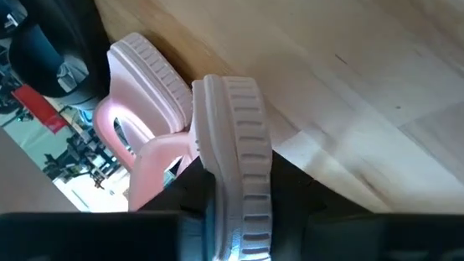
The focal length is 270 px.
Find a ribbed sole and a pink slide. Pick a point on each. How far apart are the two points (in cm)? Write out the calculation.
Ribbed sole: pixel (229, 127), depth ~ 9.0 cm
Pink slide: pixel (148, 101), depth ~ 17.7 cm
Offset across the image ~ 5.0 cm
Depth offset = 17.7 - 9.0 = 8.7 cm
Total distance = sqrt(offset across the image**2 + depth offset**2) = sqrt(5.0**2 + 8.7**2) = 10.0 cm
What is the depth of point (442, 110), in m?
0.090
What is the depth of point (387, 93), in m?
0.100
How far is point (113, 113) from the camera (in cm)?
22.6
